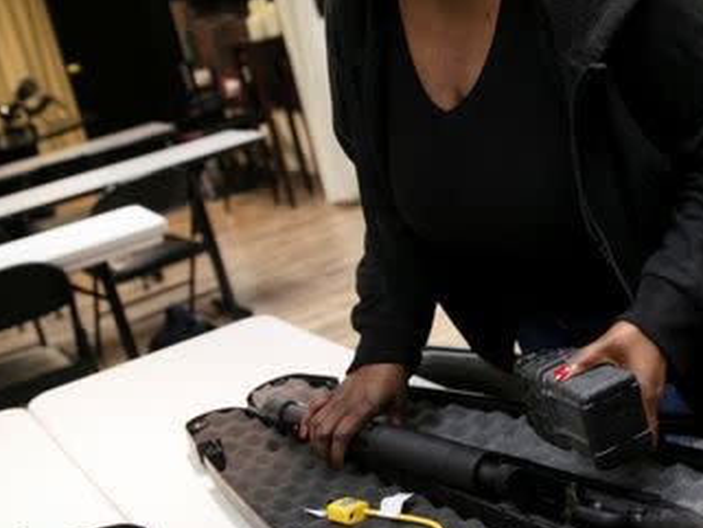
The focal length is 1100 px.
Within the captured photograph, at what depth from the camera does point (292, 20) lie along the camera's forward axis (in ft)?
24.2

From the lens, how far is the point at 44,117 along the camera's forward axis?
1232cm

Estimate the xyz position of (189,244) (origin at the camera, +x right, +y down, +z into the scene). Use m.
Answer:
(-0.71, -0.09, 5.16)

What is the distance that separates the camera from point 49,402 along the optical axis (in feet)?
7.00

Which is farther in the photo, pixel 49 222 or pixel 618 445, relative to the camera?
pixel 49 222

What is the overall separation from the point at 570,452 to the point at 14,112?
8.84m

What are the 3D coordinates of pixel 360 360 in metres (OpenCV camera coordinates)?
(0.02, 0.13, 1.49)

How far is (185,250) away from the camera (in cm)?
511

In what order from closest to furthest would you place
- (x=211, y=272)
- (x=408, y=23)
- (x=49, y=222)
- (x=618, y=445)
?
1. (x=618, y=445)
2. (x=408, y=23)
3. (x=211, y=272)
4. (x=49, y=222)

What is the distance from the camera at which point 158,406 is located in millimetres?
1921

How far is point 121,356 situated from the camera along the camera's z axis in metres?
5.67

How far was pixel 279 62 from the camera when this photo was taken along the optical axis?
7953 mm

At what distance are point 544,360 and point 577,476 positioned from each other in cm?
13

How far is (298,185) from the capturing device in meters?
8.97

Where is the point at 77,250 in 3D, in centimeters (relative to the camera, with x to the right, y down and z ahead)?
(-90, -5, 394)

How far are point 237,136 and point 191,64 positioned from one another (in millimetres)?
6366

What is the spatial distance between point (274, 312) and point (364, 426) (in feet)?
13.4

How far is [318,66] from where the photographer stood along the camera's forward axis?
7319mm

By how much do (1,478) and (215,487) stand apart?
18.1 inches

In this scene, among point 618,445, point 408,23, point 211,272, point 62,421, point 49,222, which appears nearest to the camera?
point 618,445

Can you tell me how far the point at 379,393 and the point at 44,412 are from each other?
0.87 m
